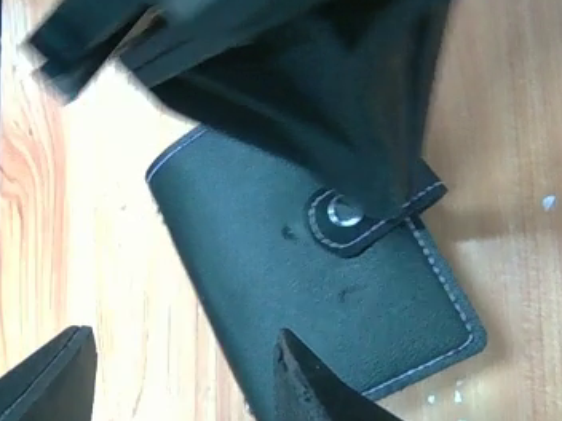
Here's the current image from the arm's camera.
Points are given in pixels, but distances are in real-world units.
Operator: What's the length of the vector from the spot at pixel (x=2, y=104) to the spot at pixel (x=152, y=259)? Use a full sentence.
Robot: The spot at pixel (x=2, y=104) and the spot at pixel (x=152, y=259) are 4.8 inches apart.
Operator: farther from camera: the spot at pixel (x=128, y=157) than the spot at pixel (x=371, y=3)? True or false?
Robot: True.
Operator: How far back from the lens is the spot at pixel (x=237, y=238)? Use a full sentence.
Robot: In camera coordinates, the spot at pixel (x=237, y=238) has a depth of 8.6 inches.
Operator: the depth at the spot at pixel (x=7, y=136)? Use a full sentence.
Robot: Looking through the camera, the spot at pixel (x=7, y=136) is about 12.4 inches away.
Operator: If I'm looking through this camera, how far away is the spot at pixel (x=152, y=259)? Use a full sentence.
Robot: The z-distance from the camera to the spot at pixel (x=152, y=259) is 10.4 inches.
Operator: How far is the spot at pixel (x=513, y=16) from where the picture was taken? Use a full sentence.
Robot: The distance between the lens and the spot at pixel (x=513, y=16) is 8.3 inches.
Operator: What's the z-distance of the spot at pixel (x=2, y=104) from the camera? Tell me briefly.
Robot: The spot at pixel (x=2, y=104) sits 12.6 inches from the camera.
Operator: Between the spot at pixel (x=513, y=16) and the spot at pixel (x=237, y=238), how far is it? Use a full sentence.
Robot: The spot at pixel (x=237, y=238) and the spot at pixel (x=513, y=16) sit about 4.1 inches from each other.
